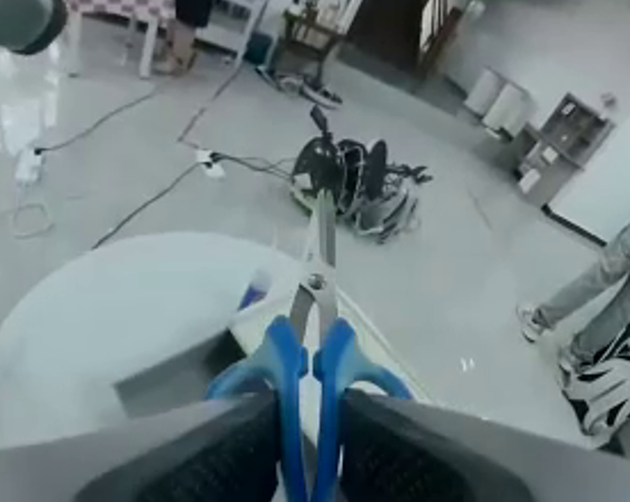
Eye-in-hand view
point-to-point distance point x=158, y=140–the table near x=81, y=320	1.57 m.
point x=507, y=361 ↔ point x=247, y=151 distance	1.77 m.
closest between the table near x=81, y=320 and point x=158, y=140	The table near x=81, y=320.
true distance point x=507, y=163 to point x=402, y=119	1.55 m.
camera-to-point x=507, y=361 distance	1.54 m.
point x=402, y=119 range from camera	3.63 m.
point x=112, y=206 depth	1.26 m.
